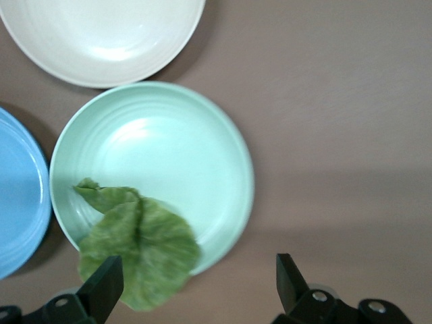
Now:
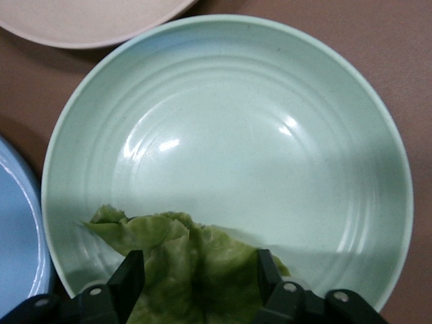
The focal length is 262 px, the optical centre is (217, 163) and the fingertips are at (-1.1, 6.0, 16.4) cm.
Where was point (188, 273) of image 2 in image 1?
[134, 222]
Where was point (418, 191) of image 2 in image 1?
[259, 193]
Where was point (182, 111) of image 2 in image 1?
[141, 128]
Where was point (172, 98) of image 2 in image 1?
[136, 120]
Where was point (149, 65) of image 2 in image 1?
[125, 100]
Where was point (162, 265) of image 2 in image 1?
[118, 215]
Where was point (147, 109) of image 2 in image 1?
[121, 124]
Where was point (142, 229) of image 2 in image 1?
[109, 194]
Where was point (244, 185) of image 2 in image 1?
[171, 176]
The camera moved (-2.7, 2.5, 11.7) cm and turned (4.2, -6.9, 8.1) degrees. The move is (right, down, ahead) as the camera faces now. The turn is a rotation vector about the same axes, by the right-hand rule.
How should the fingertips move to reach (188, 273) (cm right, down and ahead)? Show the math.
Same point in image 1: (134, 222)
Lens distortion: small
Corrected for the turn = (134, 222) rotated by (-4.2, 6.9, -8.1) degrees = (176, 249)
Shift in y = 249 - 273 = -24 px
Pixels from centre = 249 - 163 = 86 px
Depth = (focal length * move down - pixels from centre * move ahead) / shift = (262 * 2.5 - 86 * 11.7) / (-24) = (655 - 1006.2) / (-24) = -351.2 / (-24) = 14.6 cm
Right of the camera = (x - centre x) * depth / focal length = (188 - 217) * 14.6 / 262 = -1.6 cm
Down from the camera = (y - centre y) * depth / focal length = (273 - 163) * 14.6 / 262 = 6.1 cm
Offset = (right, down, depth) - fingertips = (-1.6, 6.1, 14.6) - (-1.1, 6.0, 16.4) = (-0.5, 0.1, -1.8) cm
Would closing now pinch that exact spot? yes
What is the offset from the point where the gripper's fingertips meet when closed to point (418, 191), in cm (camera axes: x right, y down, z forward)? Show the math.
Same point in image 1: (259, 193)
Lens distortion: small
Corrected for the turn = (259, 193) rotated by (-4.2, 6.9, -8.1) degrees = (298, 205)
Shift in x = 298 - 418 = -120 px
Pixels from centre = 298 - 217 = 81 px
Depth = (focal length * move right - pixels from centre * move ahead) / shift = (262 * (-2.7) - 81 * 11.7) / (-120) = (-707.4 - 947.7) / (-120) = -1655.1 / (-120) = 13.8 cm
Right of the camera = (x - centre x) * depth / focal length = (418 - 217) * 13.8 / 262 = 10.6 cm
Down from the camera = (y - centre y) * depth / focal length = (191 - 163) * 13.8 / 262 = 1.5 cm
Offset = (right, down, depth) - fingertips = (10.6, 1.5, 13.8) - (-1.1, 6.0, 16.4) = (11.7, -4.5, -2.6) cm
Would closing now pinch that exact spot? no
